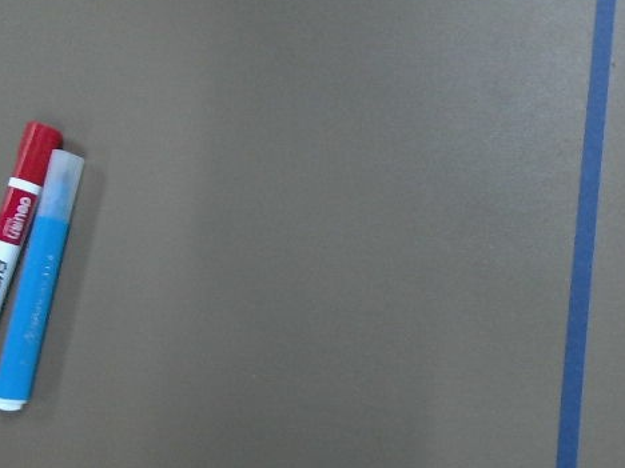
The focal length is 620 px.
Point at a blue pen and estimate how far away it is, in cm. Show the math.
Location: (14, 380)
Opposite edges: (8, 410), (67, 152)
Size in pixels = √((67 - 8)² + (410 - 152)²) = 265 px
Real size ≈ 13.3 cm
Distance from the camera = focal length × real size / size in pixels = 620 × 13.3 / 265 = 31.1 cm
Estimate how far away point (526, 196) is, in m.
0.32
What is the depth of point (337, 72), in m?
0.33
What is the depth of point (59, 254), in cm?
31.5
